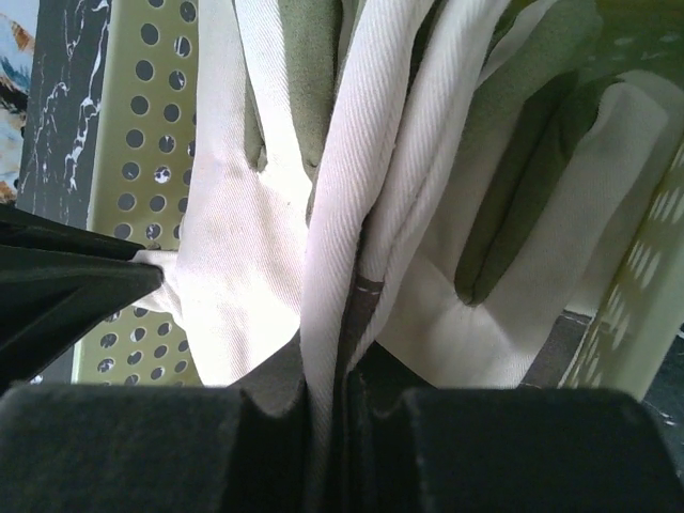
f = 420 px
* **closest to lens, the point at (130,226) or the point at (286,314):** point at (286,314)
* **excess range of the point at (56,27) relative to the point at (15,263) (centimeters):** 23.8
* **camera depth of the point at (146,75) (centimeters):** 18.5
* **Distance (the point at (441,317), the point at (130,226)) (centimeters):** 15.8
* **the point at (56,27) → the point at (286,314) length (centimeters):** 38.5
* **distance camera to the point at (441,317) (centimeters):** 14.8
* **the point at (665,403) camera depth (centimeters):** 14.6
